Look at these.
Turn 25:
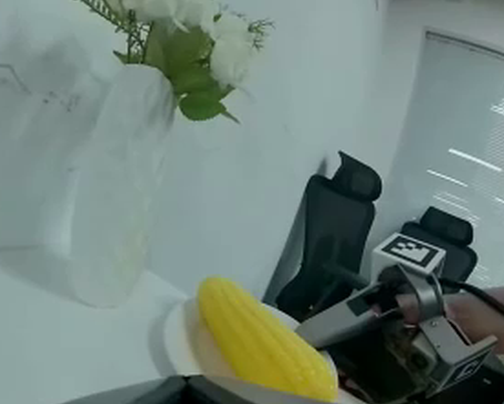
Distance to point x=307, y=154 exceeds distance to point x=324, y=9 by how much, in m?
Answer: roughly 0.267 m
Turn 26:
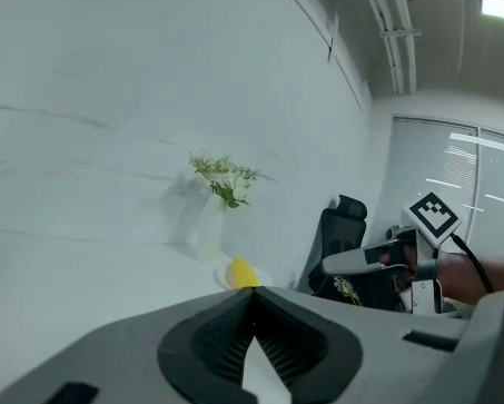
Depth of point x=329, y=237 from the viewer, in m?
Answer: roughly 1.345 m
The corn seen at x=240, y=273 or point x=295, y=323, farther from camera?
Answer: the corn seen at x=240, y=273
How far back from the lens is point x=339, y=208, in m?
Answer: roughly 1.382 m
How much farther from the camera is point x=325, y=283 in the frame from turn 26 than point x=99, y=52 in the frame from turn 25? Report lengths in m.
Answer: 0.895 m
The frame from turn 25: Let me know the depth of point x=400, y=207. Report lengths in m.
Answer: roughly 2.109 m
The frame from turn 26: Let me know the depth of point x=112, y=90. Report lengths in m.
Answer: roughly 0.320 m
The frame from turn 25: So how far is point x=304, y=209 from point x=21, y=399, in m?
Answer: roughly 1.308 m
